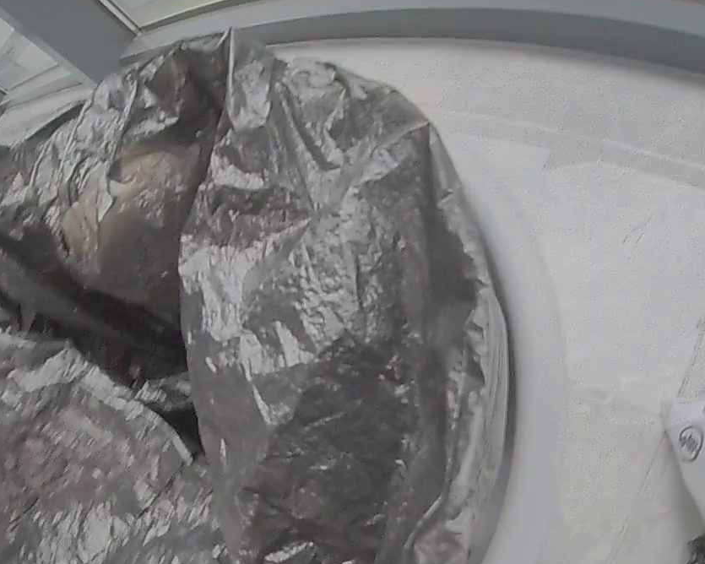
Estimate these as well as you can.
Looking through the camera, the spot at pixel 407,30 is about 52cm away.
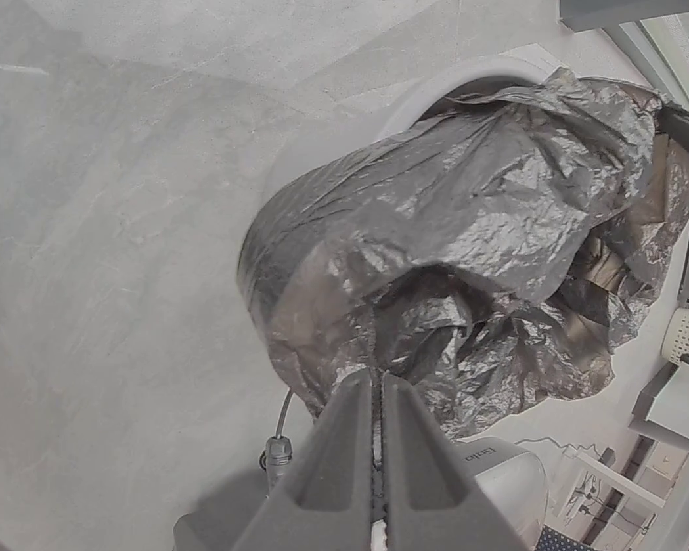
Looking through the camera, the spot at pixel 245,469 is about 44cm away.
